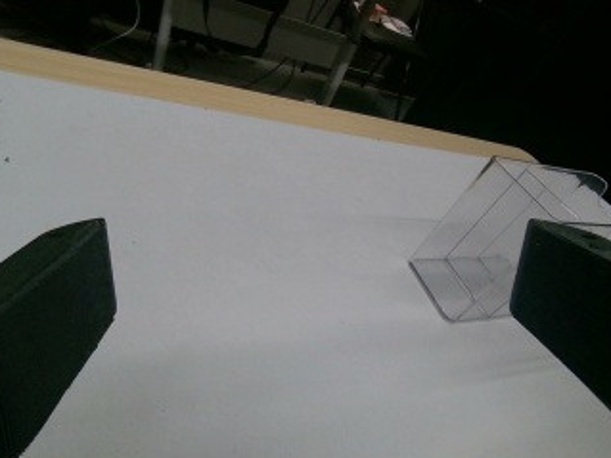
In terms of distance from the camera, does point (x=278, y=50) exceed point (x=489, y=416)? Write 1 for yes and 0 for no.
1
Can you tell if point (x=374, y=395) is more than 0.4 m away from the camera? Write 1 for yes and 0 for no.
0
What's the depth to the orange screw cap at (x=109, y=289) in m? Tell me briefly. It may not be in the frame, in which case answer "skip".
skip
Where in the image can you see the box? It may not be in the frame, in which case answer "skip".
(x=495, y=238)
